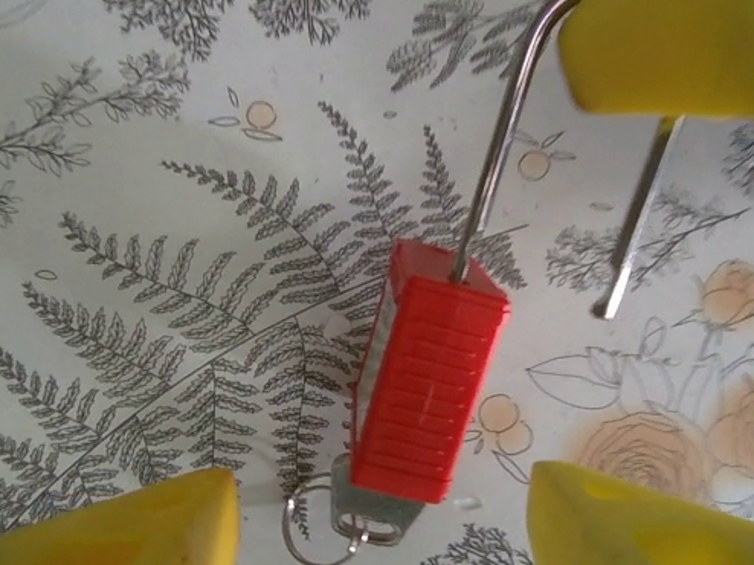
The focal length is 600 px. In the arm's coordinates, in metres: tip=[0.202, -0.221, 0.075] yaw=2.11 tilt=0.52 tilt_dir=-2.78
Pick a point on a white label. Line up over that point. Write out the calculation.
White label: at (383, 344)
Spot straight below the gripper: (373, 462)
Offset right in the picture ~ 0.003 m
Offset up in the picture ~ 0.022 m
Picture right, in the arm's axes = (cos(yaw), sin(yaw)) = (cos(2.11), sin(2.11)) = (-0.513, 0.858)
Picture up, in the arm's axes = (-sin(yaw), cos(yaw)) = (-0.858, -0.513)
Move = offset right * picture right + offset up * picture up = 0.003 * (-0.513, 0.858) + 0.022 * (-0.858, -0.513) = (-0.020, -0.009) m
Goal = tip + move = (0.202, -0.221) + (-0.020, -0.009) = (0.182, -0.230) m
Distance to move = sqrt((-0.020)**2 + (-0.009)**2) = 0.022 m
Lined up before moving (within 0.02 m)? 0.022 >= 0.02, so no
